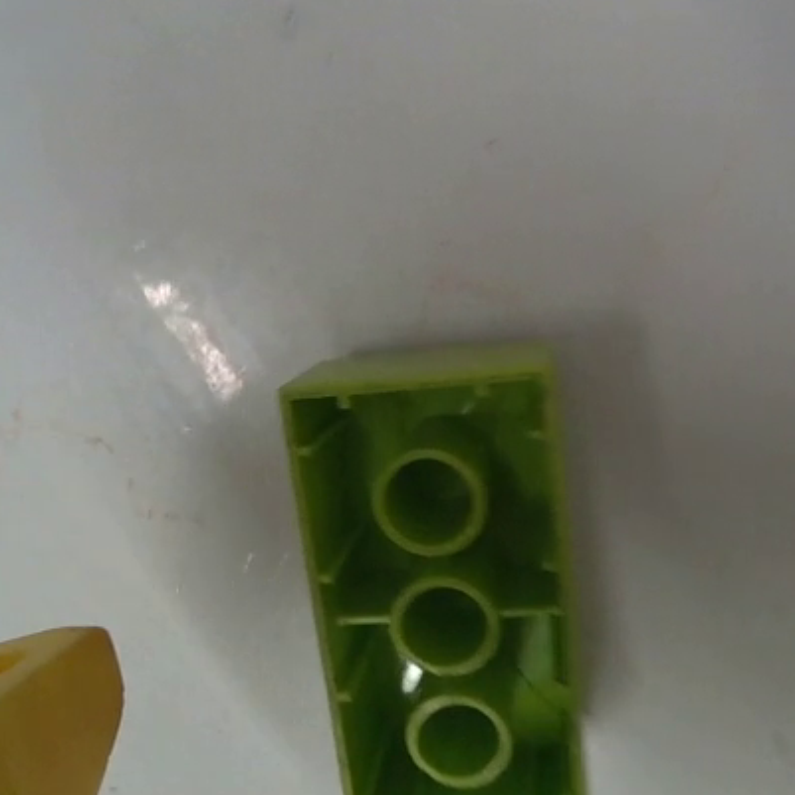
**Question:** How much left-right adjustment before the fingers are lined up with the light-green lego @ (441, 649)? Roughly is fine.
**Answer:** For the light-green lego @ (441, 649): 5 mm to the left.

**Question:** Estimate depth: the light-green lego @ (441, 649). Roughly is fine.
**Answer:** 97 mm.

